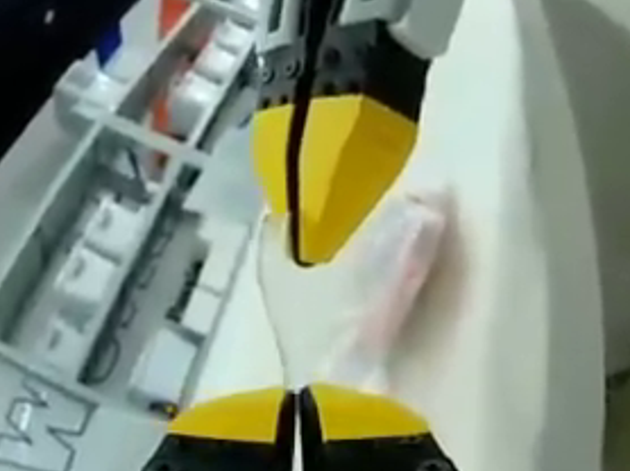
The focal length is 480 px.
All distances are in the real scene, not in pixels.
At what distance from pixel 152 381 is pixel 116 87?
6.168ft

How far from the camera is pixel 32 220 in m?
2.282

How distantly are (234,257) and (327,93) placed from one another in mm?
2714

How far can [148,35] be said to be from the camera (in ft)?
12.957

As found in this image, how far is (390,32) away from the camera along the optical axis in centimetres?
12.4

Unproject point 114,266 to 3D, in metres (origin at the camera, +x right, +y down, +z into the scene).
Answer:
(-1.033, 0.177, 2.338)

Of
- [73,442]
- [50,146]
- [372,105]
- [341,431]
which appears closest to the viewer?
[341,431]

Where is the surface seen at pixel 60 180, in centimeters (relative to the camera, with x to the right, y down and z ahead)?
(-145.5, -28.7, 245.8)

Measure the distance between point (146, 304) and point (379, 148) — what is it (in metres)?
2.978

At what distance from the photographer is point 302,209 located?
5.86 inches

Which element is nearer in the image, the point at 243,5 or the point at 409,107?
the point at 409,107

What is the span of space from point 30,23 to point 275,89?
3.375m

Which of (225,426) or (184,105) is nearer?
(225,426)

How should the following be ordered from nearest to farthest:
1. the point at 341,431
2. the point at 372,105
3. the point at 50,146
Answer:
the point at 341,431
the point at 372,105
the point at 50,146

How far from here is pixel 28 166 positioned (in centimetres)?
296.7

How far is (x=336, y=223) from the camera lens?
14.7 cm

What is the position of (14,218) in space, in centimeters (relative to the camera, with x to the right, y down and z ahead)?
(-200.9, -6.2, 277.5)

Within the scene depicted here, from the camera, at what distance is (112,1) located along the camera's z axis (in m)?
3.497

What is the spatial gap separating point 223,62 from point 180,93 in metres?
0.448

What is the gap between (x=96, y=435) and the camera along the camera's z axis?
2421 millimetres

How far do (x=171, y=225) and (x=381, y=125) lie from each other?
10.488 ft

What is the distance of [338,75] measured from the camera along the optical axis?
13.3cm

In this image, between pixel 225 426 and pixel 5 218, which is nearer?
pixel 225 426
